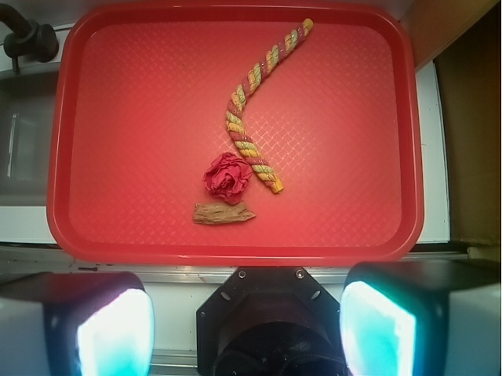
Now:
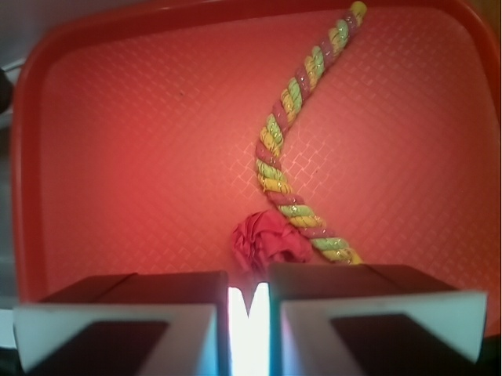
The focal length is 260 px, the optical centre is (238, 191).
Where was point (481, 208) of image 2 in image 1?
[374, 163]
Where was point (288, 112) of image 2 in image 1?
[250, 84]
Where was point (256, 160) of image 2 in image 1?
[226, 111]
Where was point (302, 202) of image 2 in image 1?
[251, 141]
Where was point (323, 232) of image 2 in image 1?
[260, 161]
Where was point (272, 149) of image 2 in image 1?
[237, 105]
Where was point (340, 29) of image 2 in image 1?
[292, 36]
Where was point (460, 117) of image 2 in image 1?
[367, 102]
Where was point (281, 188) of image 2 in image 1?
[239, 130]
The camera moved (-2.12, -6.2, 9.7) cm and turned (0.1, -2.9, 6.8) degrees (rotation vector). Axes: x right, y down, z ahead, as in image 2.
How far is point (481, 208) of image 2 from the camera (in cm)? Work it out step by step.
In image 1: (374, 163)
Lens distortion: too large to triangulate
Estimated depth ≈ 17.4 cm
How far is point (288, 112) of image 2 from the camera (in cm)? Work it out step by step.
In image 1: (250, 84)
Lens distortion: small
Without the rotation = (250, 84) rotated by (-0.1, 2.9, -6.8) degrees = (250, 83)
Disparity in x = 250 − 288 = -38 px
Pixels from centre = 250 − 238 = 12 px
Depth = (focal length × move right − pixels from centre × move ahead) / disparity = (260 × (-2.12) − 12 × 9.7) / (-38) = (-551.2 − 116.4) / (-38) = -667.6 / (-38) = 17.6 cm
